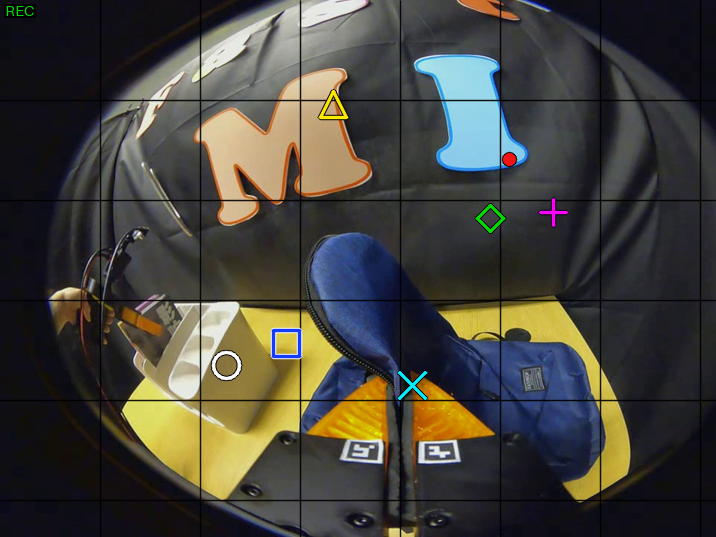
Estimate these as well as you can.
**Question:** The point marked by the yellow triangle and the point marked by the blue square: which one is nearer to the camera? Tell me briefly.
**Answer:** I'd say the point marked by the yellow triangle.

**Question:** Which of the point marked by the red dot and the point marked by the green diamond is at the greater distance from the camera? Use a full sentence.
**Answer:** My answer is the point marked by the green diamond.

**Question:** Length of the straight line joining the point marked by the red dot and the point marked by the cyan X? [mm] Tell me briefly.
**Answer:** Best guess: 397 mm.

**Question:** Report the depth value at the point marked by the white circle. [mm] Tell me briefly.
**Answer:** 336 mm or so.

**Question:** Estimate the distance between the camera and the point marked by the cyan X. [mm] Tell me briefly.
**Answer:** I'd estimate 114 mm.

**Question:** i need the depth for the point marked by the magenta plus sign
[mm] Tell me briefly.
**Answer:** Roughly 312 mm from the viewpoint.

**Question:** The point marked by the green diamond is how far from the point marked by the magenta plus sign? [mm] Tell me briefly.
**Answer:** Roughly 129 mm.

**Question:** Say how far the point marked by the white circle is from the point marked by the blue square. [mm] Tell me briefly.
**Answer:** I get 223 mm.

